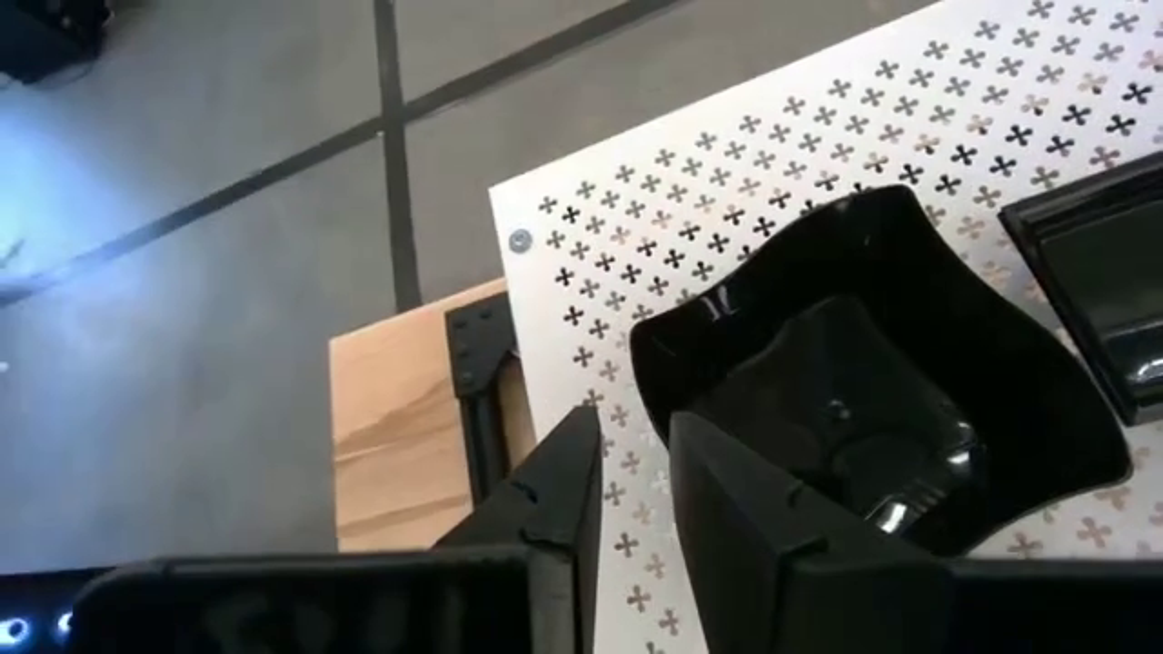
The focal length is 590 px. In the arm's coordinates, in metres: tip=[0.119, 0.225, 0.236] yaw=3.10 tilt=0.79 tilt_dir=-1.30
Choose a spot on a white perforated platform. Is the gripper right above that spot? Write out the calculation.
White perforated platform: pixel (987, 99)
Spot straight below the gripper: (697, 490)
Gap right in the picture ~ 0.102 m
Gap up in the picture ~ 0.115 m
Picture right, in the arm's axes = (cos(yaw), sin(yaw)) = (cos(3.10), sin(3.10)) = (-0.999, 0.042)
Picture up, in the arm's axes = (-sin(yaw), cos(yaw)) = (-0.042, -0.999)
Move = gap right * picture right + gap up * picture up = 0.102 * (-0.999, 0.042) + 0.115 * (-0.042, -0.999) = (-0.107, -0.111) m
Goal = tip + move = (0.119, 0.225) + (-0.107, -0.111) = (0.012, 0.114) m
Length of the move = sqrt((-0.107)**2 + (-0.111)**2) = 0.154 m
Lined up (within 0.02 m)? 0.154 >= 0.02, so no
